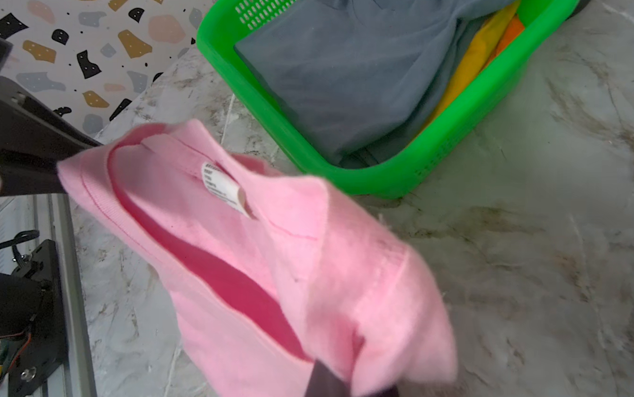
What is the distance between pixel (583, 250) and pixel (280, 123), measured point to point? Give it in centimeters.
roughly 24.4 centimeters

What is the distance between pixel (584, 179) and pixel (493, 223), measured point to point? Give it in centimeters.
roughly 7.7 centimeters

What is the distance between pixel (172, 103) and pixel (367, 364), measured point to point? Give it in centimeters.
roughly 58.0 centimeters

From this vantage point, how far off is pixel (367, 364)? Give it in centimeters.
It's roughly 7.4 centimeters from the lens.

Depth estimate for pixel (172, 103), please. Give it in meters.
It's about 0.562 meters away.

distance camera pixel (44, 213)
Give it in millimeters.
About 579 millimeters from the camera.

